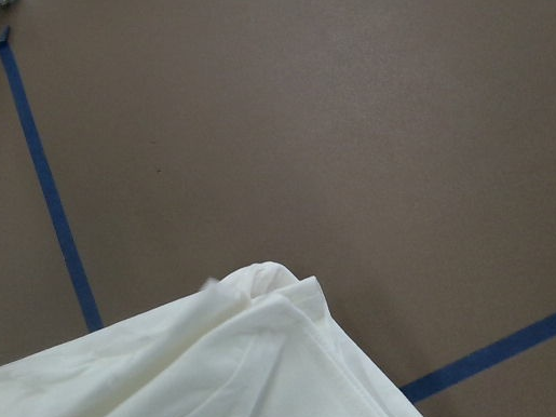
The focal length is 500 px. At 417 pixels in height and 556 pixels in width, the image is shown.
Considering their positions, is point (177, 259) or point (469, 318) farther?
point (177, 259)

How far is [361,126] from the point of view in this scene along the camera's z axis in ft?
1.018

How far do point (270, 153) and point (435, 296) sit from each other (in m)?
0.130

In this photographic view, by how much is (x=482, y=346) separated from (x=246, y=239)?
143 millimetres

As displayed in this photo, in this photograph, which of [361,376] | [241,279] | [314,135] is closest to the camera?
[361,376]

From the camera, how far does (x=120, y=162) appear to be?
334 mm

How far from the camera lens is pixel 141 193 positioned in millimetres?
324

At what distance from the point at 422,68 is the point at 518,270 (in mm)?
134

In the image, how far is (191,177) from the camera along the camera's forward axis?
0.321 meters

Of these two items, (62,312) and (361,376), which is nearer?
(361,376)

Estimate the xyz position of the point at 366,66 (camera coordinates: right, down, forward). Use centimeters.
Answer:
(5.6, -9.0, 32.2)

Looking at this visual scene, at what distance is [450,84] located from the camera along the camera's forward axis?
1.010 ft

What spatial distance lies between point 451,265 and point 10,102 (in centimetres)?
32.5

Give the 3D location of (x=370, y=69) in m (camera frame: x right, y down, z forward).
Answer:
(0.059, -0.088, 0.321)

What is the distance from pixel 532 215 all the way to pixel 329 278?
0.116 meters

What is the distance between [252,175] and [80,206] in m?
0.118

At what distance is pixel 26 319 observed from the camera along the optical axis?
12.31 inches

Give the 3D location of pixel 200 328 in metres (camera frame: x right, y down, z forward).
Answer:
(-0.045, 0.070, 0.289)

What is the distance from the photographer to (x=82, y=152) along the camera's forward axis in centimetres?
34.2

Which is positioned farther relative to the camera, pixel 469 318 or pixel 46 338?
pixel 46 338

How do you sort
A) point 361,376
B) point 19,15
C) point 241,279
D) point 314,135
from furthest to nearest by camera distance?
point 19,15 → point 314,135 → point 241,279 → point 361,376

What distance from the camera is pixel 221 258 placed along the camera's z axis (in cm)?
30.1

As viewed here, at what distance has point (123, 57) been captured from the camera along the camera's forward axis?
0.359 m
